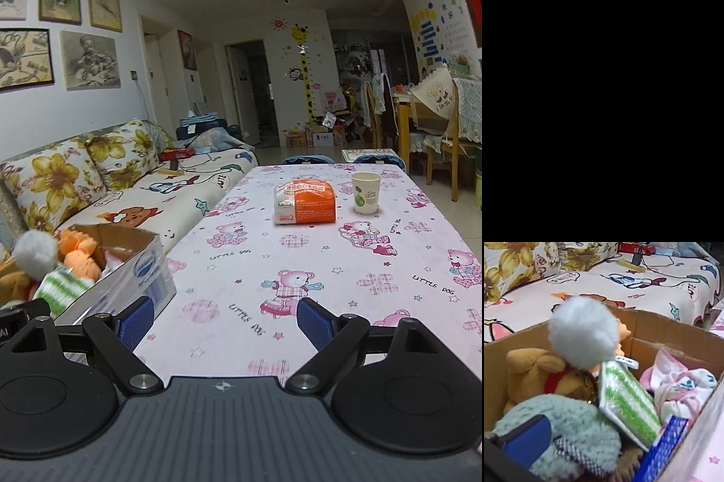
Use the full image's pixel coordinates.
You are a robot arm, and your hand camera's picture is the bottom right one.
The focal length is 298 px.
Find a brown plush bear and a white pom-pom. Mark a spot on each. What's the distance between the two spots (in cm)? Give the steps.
Brown plush bear: at (531, 365), depth ≈ 24.5 cm
White pom-pom: at (579, 328), depth ≈ 23.7 cm
Gap in the image plane ≈ 5.6 cm
Depth gap = 24.5 − 23.7 = 0.8 cm
Total distance = √(gap in the image plane² + depth gap²) = √(5.6² + 0.8²) = 5.7 cm
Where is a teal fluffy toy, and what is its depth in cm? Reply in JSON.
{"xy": [567, 427], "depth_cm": 19.0}
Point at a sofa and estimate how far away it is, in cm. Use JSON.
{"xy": [610, 283], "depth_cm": 118.7}
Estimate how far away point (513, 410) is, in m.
0.193
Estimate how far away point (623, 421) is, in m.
0.218
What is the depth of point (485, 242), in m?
0.792
